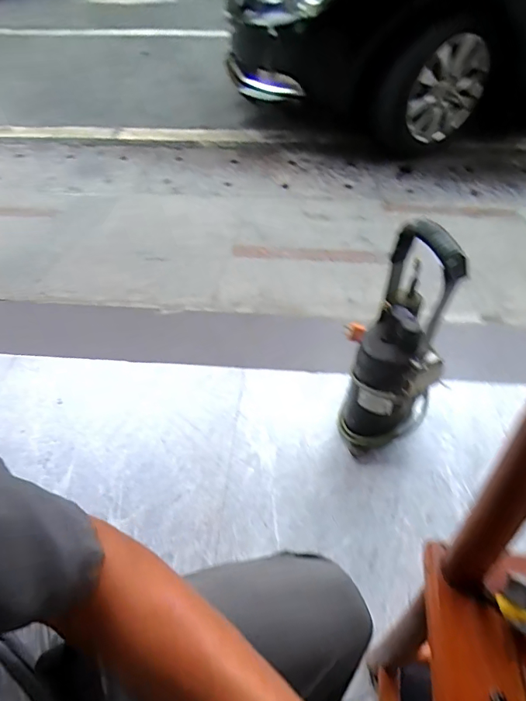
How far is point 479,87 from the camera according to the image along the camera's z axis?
1937 mm

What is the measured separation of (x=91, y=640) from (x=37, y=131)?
2.492m

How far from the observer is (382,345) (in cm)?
77.5

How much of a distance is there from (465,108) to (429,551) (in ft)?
7.191

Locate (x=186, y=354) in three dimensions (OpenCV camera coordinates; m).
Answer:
(-0.223, 0.012, 1.275)

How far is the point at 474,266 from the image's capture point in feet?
4.669

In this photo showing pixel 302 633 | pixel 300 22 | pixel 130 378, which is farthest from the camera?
pixel 300 22

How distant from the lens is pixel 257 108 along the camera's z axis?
2224 millimetres

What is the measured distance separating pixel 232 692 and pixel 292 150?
85.45 inches

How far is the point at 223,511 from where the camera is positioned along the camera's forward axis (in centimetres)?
84.1

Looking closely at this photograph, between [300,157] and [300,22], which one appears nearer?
[300,22]

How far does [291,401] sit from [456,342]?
50.6 centimetres

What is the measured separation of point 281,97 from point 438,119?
28.88 inches

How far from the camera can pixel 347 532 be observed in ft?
2.681

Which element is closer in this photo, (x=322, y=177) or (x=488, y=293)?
(x=488, y=293)

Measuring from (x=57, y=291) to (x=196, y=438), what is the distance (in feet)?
2.460

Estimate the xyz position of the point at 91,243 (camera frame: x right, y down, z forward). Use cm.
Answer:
(-61.1, -38.4, 155.8)

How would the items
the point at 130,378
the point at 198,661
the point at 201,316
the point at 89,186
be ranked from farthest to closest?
the point at 89,186 > the point at 201,316 > the point at 130,378 > the point at 198,661

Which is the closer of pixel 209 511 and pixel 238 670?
pixel 238 670

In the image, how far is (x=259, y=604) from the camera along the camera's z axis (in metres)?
0.472

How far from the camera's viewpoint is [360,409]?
0.868m

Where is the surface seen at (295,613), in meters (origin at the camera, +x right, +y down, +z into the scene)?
(0.035, 0.282, 0.467)

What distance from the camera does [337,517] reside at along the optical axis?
83.4 centimetres
